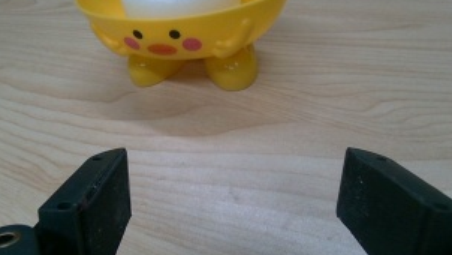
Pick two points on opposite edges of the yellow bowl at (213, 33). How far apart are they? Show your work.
True size ≈ 10.0 cm
Edge pixels: (89, 19), (274, 19)
Size in pixels = 274 - 89 = 185 px
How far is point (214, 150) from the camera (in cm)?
17.6
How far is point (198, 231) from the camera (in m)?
0.151
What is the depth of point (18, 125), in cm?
22.2
